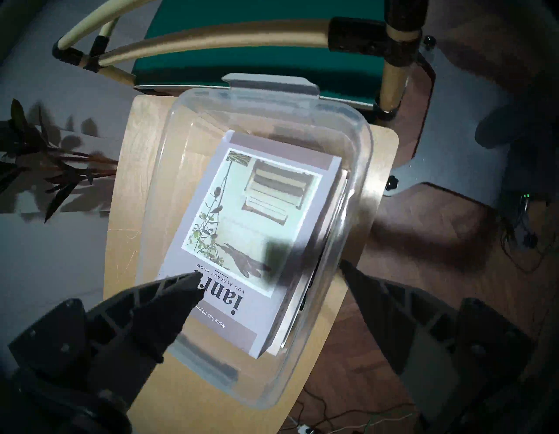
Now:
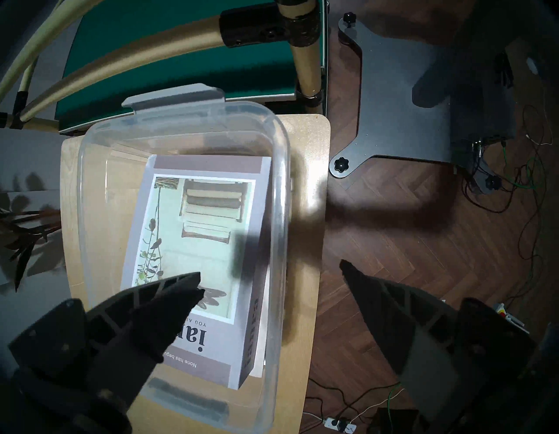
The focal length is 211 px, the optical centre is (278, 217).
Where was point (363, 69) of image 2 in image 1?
[432, 94]
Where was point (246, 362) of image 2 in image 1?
[270, 336]
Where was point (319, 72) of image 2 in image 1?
[401, 91]
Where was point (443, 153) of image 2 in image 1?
[491, 198]
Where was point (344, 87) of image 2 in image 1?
[410, 107]
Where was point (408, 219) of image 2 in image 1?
[441, 254]
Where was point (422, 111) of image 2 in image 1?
[481, 150]
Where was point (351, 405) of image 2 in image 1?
[329, 420]
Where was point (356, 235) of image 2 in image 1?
[384, 256]
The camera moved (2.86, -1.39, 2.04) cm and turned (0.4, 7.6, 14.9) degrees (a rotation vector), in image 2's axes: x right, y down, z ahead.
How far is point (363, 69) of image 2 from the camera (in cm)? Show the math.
Same point in image 1: (432, 94)
Lens distortion: too large to triangulate
Depth by eye ≈ 88.9 cm
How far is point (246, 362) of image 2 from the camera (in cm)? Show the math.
Same point in image 1: (270, 336)
Lens distortion: too large to triangulate
Depth by eye ≈ 21.0 cm
